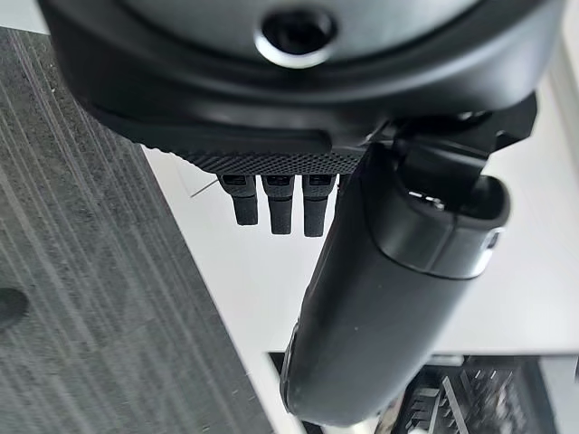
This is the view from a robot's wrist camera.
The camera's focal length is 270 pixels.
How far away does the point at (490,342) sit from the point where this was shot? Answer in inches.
14.0 inches
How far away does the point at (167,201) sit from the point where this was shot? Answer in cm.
67.2 centimetres
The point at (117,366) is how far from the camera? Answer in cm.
52.6 centimetres
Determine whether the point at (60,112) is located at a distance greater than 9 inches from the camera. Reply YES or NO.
YES
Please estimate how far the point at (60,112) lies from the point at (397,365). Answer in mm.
732 millimetres
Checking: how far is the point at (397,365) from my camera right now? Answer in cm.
6.5 centimetres
